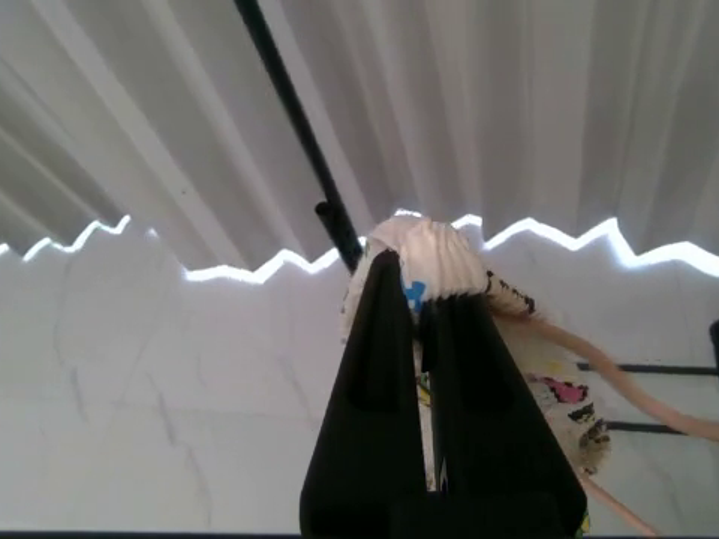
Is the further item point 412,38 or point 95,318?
point 95,318

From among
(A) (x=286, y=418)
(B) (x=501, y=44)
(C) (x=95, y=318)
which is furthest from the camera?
(C) (x=95, y=318)

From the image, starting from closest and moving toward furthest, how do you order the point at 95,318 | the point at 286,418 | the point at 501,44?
1. the point at 501,44
2. the point at 286,418
3. the point at 95,318

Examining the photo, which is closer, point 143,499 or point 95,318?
point 143,499

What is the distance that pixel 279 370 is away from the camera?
1406mm

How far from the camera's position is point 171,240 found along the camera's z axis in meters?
1.65

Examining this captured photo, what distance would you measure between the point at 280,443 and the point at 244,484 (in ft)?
0.43

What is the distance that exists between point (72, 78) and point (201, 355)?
0.82 m

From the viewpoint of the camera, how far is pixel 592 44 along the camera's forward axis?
101.3 centimetres

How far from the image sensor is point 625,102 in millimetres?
1138

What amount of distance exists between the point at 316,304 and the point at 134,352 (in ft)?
1.99

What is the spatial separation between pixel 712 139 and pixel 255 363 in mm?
1304

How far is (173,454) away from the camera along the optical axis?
1336 millimetres

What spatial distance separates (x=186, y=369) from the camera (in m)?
1.48

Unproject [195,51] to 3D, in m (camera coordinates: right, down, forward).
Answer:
(-0.376, -0.501, 1.130)

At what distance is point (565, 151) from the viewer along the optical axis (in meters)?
1.25

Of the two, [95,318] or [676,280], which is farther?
[95,318]

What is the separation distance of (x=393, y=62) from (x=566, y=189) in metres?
0.59

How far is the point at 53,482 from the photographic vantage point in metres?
1.37

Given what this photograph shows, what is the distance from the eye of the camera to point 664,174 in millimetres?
1200

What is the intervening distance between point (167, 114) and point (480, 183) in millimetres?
867

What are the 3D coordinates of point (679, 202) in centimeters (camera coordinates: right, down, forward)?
(84.1, -17.5, 125.6)

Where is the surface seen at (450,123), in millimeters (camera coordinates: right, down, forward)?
(240, -384, 1284)
